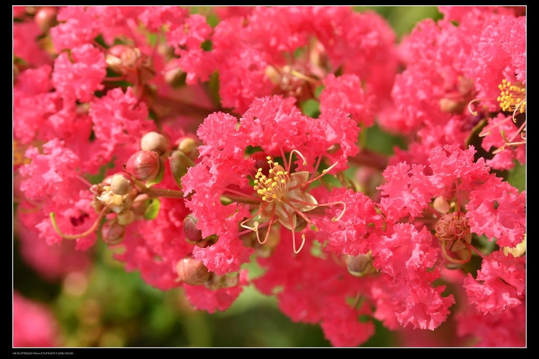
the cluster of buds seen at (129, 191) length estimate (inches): 1
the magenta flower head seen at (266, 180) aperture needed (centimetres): 4
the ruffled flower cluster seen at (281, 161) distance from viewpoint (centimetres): 16
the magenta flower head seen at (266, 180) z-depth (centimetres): 15
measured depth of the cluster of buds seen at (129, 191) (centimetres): 15
